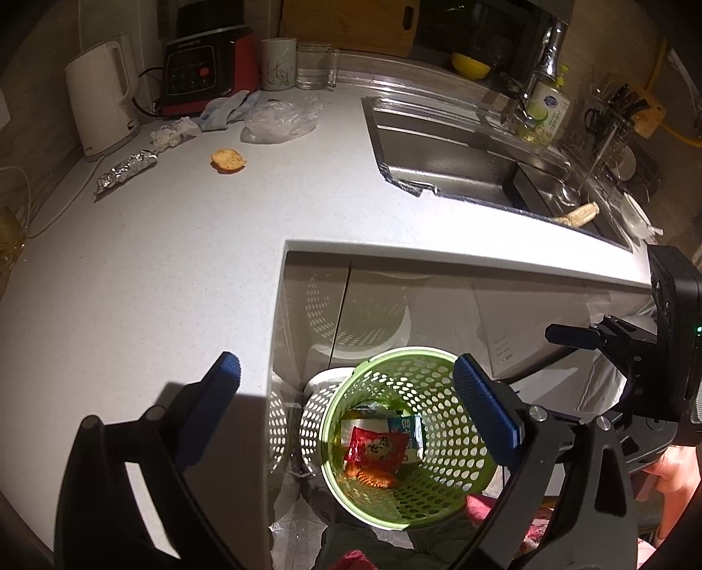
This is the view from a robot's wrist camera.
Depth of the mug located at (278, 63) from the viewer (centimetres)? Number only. 44.8
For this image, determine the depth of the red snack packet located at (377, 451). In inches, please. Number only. 18.4
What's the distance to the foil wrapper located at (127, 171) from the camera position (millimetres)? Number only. 291
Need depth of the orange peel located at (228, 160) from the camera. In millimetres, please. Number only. 306
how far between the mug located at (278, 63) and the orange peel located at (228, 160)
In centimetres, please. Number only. 36.8
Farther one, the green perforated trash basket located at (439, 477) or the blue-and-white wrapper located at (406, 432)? blue-and-white wrapper
